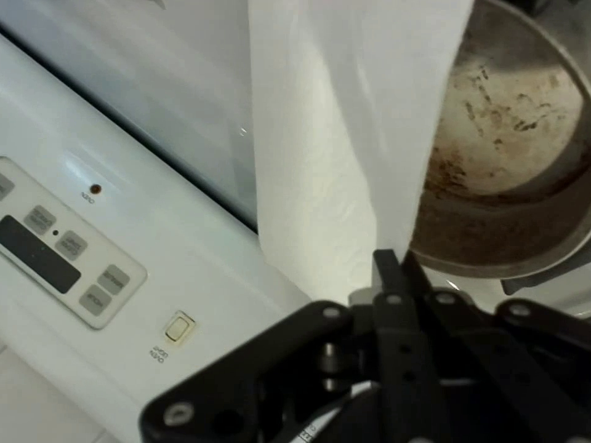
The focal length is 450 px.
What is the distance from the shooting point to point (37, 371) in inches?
13.08

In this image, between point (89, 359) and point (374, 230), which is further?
point (89, 359)

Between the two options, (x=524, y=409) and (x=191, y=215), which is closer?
(x=524, y=409)

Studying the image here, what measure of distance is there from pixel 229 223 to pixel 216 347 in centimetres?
9.2

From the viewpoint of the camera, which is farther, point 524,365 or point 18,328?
point 18,328

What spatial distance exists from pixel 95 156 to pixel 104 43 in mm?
119

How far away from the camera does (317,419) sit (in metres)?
0.119

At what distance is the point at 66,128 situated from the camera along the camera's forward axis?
1.164 feet

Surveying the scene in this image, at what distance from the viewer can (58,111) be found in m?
0.358

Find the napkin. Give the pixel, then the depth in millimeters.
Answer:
(319, 154), 182 millimeters

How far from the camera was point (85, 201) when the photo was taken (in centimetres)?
34.3

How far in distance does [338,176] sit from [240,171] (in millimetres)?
219

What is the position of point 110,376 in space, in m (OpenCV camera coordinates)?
(-0.128, 0.108, 0.319)

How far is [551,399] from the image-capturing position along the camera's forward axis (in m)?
0.078

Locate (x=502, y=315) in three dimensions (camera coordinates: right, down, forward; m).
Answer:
(0.054, 0.025, 0.116)

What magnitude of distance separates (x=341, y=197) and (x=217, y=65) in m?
0.228

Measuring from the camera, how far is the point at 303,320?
0.379 feet

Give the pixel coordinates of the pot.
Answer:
[497,236]

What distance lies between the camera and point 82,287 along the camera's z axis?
33.1cm
